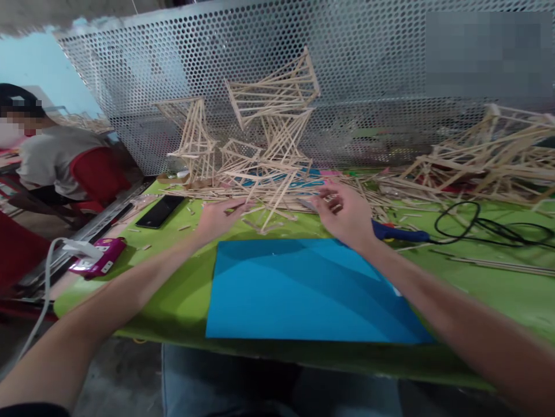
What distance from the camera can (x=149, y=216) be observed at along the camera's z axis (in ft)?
2.643

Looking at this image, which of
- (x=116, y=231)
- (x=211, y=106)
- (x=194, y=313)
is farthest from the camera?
(x=211, y=106)

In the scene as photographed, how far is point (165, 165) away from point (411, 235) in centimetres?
79.1

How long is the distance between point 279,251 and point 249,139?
1.635 feet

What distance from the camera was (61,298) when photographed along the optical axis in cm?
24.7

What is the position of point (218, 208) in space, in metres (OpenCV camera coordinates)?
(-0.107, 0.000, 0.319)

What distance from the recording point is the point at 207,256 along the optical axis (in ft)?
1.163

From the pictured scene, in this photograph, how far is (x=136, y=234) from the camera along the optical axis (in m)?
0.387

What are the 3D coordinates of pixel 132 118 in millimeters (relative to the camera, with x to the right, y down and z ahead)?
(-448, -377, 483)

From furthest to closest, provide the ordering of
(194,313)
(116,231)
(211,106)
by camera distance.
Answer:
(211,106) → (116,231) → (194,313)

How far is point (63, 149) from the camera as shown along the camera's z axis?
0.779 metres

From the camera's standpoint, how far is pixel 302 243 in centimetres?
41.2

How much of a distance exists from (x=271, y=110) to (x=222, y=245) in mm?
430

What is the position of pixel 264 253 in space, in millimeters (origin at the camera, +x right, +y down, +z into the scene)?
(-28, 123, 377)

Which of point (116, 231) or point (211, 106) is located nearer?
point (116, 231)

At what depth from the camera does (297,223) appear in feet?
1.504

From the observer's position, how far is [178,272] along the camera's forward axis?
314 millimetres

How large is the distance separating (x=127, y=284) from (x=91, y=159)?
137.0 cm

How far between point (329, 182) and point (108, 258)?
2.115 ft

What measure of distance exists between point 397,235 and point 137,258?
0.541m

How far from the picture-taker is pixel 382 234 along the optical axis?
429 mm

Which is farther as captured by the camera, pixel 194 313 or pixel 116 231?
pixel 116 231
